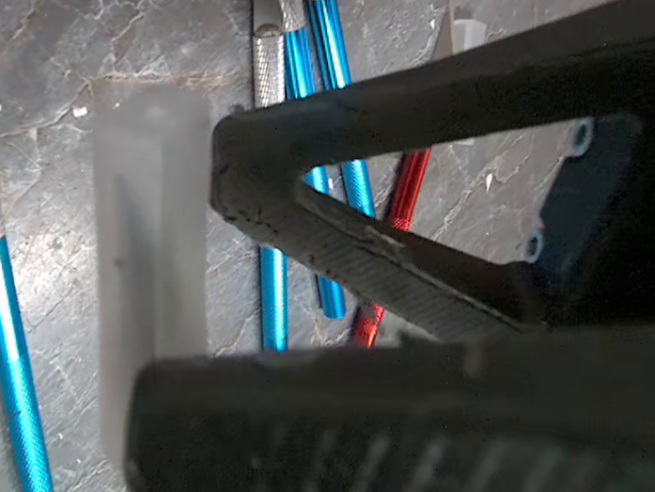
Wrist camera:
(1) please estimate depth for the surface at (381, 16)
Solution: From the lens, the surface at (381, 16) is about 20.0 centimetres away.
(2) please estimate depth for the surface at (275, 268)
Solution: From the lens, the surface at (275, 268) is about 18.9 centimetres away.
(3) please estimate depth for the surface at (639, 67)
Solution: From the lens, the surface at (639, 67) is about 9.0 centimetres away.
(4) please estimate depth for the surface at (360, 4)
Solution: From the lens, the surface at (360, 4) is about 19.1 centimetres away.
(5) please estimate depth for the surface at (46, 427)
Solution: From the lens, the surface at (46, 427) is about 14.8 centimetres away.
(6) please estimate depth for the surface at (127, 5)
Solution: From the lens, the surface at (127, 5) is about 13.2 centimetres away.
